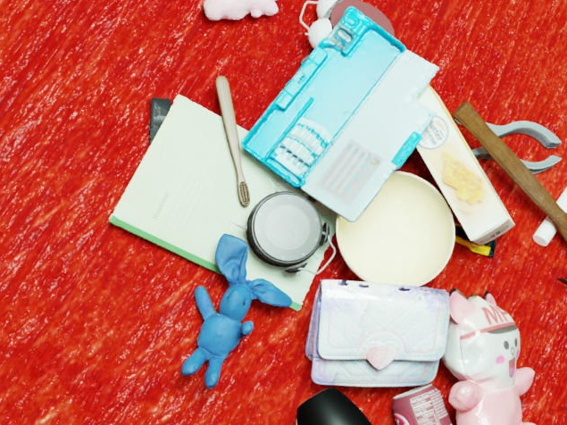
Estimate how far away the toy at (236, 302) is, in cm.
96.1
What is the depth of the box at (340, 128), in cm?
101.6
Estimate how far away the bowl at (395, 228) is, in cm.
103.8
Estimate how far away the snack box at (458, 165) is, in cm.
106.1
